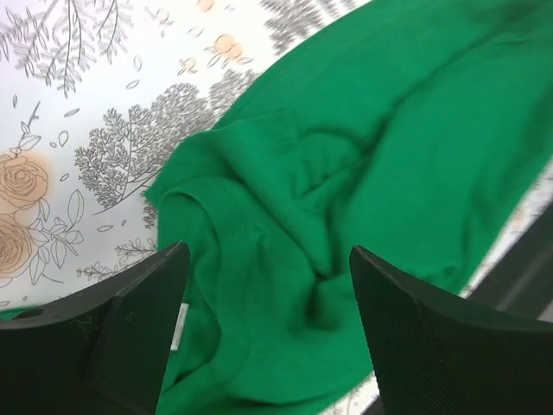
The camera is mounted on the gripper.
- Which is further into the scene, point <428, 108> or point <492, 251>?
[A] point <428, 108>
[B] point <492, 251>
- [B]
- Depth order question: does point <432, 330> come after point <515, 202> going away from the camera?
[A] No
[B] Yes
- [A]
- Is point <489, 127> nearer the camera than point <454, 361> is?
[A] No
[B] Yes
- [A]
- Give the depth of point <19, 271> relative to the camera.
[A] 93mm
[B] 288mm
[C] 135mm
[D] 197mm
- [D]
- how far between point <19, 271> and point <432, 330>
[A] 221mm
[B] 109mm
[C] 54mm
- [A]
